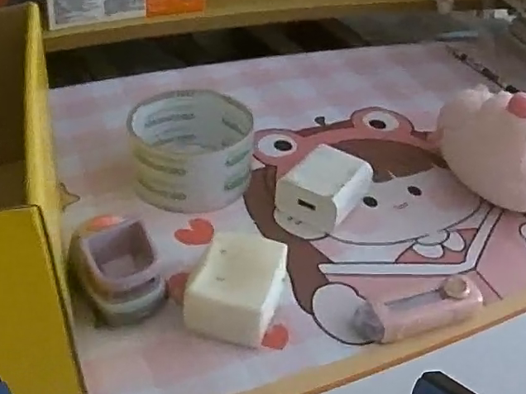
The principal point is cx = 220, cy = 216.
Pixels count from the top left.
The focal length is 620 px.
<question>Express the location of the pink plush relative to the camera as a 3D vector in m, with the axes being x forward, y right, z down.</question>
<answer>(0.358, 0.180, -0.055)</answer>
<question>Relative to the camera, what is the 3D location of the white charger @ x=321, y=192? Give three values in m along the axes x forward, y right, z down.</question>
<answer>(0.363, 0.063, -0.022)</answer>
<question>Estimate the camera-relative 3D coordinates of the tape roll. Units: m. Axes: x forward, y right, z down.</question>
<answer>(0.363, -0.025, -0.044)</answer>
